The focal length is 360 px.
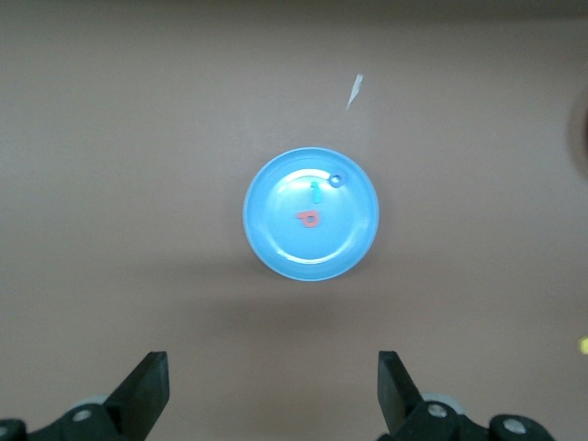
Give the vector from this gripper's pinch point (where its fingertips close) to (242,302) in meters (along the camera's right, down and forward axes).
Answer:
(-0.075, 0.059, 0.388)

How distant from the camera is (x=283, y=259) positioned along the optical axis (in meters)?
0.54

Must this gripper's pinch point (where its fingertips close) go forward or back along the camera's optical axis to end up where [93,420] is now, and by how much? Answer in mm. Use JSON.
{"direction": "back", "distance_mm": 64}

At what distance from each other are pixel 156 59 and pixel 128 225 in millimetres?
250

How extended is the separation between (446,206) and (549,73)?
0.26 m

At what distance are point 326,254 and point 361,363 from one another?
0.609 feet

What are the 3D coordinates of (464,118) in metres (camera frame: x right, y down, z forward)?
(0.258, -0.163, 0.546)

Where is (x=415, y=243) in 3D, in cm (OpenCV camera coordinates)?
(18.6, 3.0, 55.8)

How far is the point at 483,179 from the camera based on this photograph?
21.83 inches

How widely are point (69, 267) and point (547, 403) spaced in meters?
0.80

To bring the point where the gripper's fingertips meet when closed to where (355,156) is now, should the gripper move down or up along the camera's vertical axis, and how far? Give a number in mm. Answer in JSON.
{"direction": "up", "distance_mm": 166}

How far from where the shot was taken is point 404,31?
53.1 centimetres

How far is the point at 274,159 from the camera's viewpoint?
0.51 meters

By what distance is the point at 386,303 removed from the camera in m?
0.56

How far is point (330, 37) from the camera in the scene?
20.80 inches

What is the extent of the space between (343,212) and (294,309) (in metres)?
0.17

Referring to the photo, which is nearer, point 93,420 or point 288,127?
point 93,420

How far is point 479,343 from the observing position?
1.882 ft

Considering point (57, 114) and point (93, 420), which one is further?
point (57, 114)

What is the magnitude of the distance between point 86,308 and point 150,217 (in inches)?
6.80

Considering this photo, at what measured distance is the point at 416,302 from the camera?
0.56 m

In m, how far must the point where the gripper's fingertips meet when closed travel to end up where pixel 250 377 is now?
0.44

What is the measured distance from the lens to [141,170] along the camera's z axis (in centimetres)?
53.2

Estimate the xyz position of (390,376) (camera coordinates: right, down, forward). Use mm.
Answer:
(34, 55, 127)
